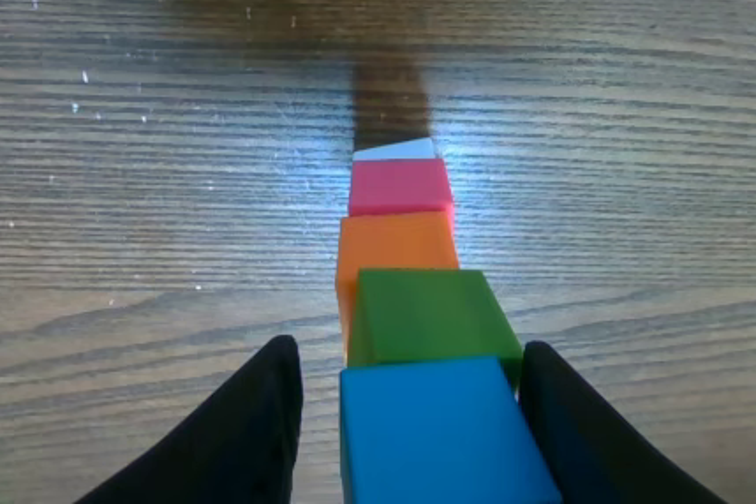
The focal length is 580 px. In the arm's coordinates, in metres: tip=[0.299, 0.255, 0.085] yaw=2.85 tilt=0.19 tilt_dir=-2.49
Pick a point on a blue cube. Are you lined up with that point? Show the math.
Blue cube: at (436, 432)
Spot straight below the gripper: (406, 266)
Gap right in the picture ~ 0.002 m
Gap up in the picture ~ 0.007 m, after correcting for the viewing angle (in raw pixels, the point is below the landing spot)
Picture right, in the arm's axes = (cos(yaw), sin(yaw)) = (cos(2.85), sin(2.85)) = (-0.958, 0.287)
Picture up, in the arm's axes = (-sin(yaw), cos(yaw)) = (-0.287, -0.958)
Move = gap right * picture right + gap up * picture up = 0.002 * (-0.958, 0.287) + 0.007 * (-0.287, -0.958) = (-0.004, -0.006) m
Goal = tip + move = (0.299, 0.255) + (-0.004, -0.006) = (0.295, 0.249) m
Distance to move = sqrt((-0.004)**2 + (-0.006)**2) = 0.007 m
Lined up (within 0.02 m)? 0.007 < 0.02, so yes
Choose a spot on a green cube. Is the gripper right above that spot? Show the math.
Green cube: at (430, 316)
Spot straight below the gripper: (406, 266)
Gap right in the picture ~ 0.004 m
Gap up in the picture ~ 0.007 m, after correcting for the viewing angle (in raw pixels, the point is below the landing spot)
Picture right, in the arm's axes = (cos(yaw), sin(yaw)) = (cos(2.85), sin(2.85)) = (-0.958, 0.287)
Picture up, in the arm's axes = (-sin(yaw), cos(yaw)) = (-0.287, -0.958)
Move = gap right * picture right + gap up * picture up = 0.004 * (-0.958, 0.287) + 0.007 * (-0.287, -0.958) = (-0.006, -0.006) m
Goal = tip + move = (0.299, 0.255) + (-0.006, -0.006) = (0.293, 0.249) m
Distance to move = sqrt((-0.006)**2 + (-0.006)**2) = 0.008 m
Lined up (within 0.02 m)? 0.008 < 0.02, so yes
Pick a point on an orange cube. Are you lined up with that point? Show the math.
Orange cube: at (395, 247)
Spot straight below the gripper: (406, 266)
Gap right in the picture ~ -0.002 m
Gap up in the picture ~ 0.004 m
Picture right, in the arm's axes = (cos(yaw), sin(yaw)) = (cos(2.85), sin(2.85)) = (-0.958, 0.287)
Picture up, in the arm's axes = (-sin(yaw), cos(yaw)) = (-0.287, -0.958)
Move = gap right * picture right + gap up * picture up = -0.002 * (-0.958, 0.287) + 0.004 * (-0.287, -0.958) = (0.001, -0.004) m
Goal = tip + move = (0.299, 0.255) + (0.001, -0.004) = (0.300, 0.251) m
Distance to move = sqrt(0.001**2 + (-0.004)**2) = 0.004 m
Lined up (within 0.02 m)? 0.004 < 0.02, so yes
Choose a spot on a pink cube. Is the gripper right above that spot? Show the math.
Pink cube: at (399, 185)
Spot straight below the gripper: (406, 266)
Gap right in the picture ~ 0.000 m
Gap up in the picture ~ 0.005 m
Picture right, in the arm's axes = (cos(yaw), sin(yaw)) = (cos(2.85), sin(2.85)) = (-0.958, 0.287)
Picture up, in the arm's axes = (-sin(yaw), cos(yaw)) = (-0.287, -0.958)
Move = gap right * picture right + gap up * picture up = 0.000 * (-0.958, 0.287) + 0.005 * (-0.287, -0.958) = (-0.001, -0.005) m
Goal = tip + move = (0.299, 0.255) + (-0.001, -0.005) = (0.298, 0.250) m
Distance to move = sqrt((-0.001)**2 + (-0.005)**2) = 0.005 m
Lined up (within 0.02 m)? 0.005 < 0.02, so yes
